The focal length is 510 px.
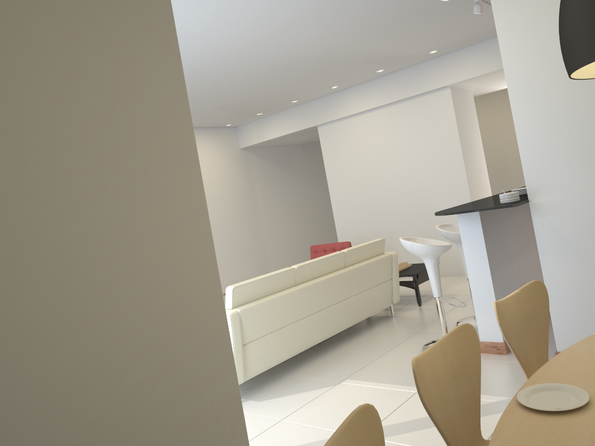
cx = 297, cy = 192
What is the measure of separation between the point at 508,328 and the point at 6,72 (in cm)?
218

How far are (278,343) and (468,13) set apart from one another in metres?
4.01

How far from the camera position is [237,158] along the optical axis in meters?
10.1

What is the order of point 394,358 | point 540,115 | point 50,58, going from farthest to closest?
point 394,358
point 540,115
point 50,58

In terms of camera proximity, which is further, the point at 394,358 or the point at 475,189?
the point at 475,189

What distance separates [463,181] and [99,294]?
653 cm

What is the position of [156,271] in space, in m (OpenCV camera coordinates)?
(-0.50, 0.28, 1.82)

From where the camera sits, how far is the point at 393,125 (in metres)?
8.07

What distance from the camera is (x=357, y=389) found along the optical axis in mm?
3926

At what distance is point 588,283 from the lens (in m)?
3.53

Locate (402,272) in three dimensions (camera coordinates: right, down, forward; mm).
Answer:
(1300, 980, 6341)

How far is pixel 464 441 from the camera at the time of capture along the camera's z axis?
1.83 meters

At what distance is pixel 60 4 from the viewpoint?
5.58 ft

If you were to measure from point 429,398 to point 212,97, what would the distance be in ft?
20.6

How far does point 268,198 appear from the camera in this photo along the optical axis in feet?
34.8

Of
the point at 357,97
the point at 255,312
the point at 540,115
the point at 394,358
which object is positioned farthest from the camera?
the point at 357,97

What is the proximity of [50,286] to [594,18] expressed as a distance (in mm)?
1667

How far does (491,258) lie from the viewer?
13.8ft

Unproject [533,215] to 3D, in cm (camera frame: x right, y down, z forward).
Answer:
(171, 16, 373)

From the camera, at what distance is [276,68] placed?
6462mm

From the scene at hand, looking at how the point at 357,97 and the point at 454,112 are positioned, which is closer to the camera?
the point at 454,112

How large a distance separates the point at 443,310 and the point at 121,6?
367cm

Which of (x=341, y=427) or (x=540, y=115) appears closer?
(x=341, y=427)
